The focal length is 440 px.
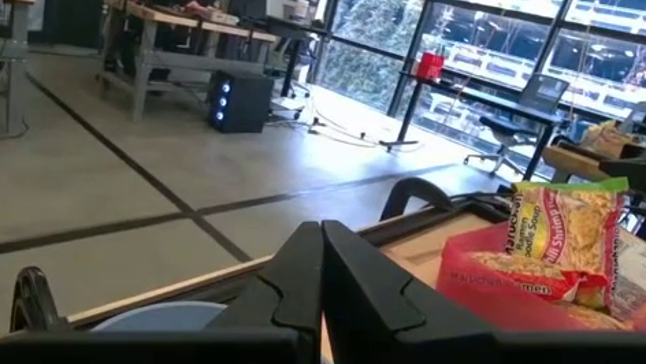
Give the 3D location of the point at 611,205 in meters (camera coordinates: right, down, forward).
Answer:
(0.301, 0.025, 0.491)

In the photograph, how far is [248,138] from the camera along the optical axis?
3737 mm

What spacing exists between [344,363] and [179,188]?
2582 millimetres

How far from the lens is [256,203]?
2.611 metres

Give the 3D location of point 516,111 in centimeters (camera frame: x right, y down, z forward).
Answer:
(160.2, -59.1, 380.9)

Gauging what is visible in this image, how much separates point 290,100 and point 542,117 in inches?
98.20

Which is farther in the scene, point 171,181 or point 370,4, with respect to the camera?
point 370,4

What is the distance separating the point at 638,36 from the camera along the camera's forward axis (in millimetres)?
3828

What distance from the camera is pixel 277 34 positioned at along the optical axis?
13.332 feet

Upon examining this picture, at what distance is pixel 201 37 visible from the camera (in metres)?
3.494

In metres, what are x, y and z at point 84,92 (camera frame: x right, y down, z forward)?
(-2.085, -0.781, 3.665)

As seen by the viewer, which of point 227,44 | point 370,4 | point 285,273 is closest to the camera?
point 285,273

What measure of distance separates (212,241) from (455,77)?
3.496 m

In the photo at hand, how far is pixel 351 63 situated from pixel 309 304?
5.533 metres

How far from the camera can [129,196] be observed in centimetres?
226.0

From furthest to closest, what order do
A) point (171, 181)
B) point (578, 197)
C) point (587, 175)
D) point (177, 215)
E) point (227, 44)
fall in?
point (227, 44), point (171, 181), point (177, 215), point (587, 175), point (578, 197)

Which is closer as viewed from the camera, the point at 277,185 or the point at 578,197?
the point at 578,197

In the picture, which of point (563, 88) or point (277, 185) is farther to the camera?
point (563, 88)

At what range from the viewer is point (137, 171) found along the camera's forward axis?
256.0cm

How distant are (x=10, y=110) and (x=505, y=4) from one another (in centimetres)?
429.6

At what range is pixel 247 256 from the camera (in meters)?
2.062

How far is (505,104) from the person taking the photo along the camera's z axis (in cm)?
393.2

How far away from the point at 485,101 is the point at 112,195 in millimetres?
3214
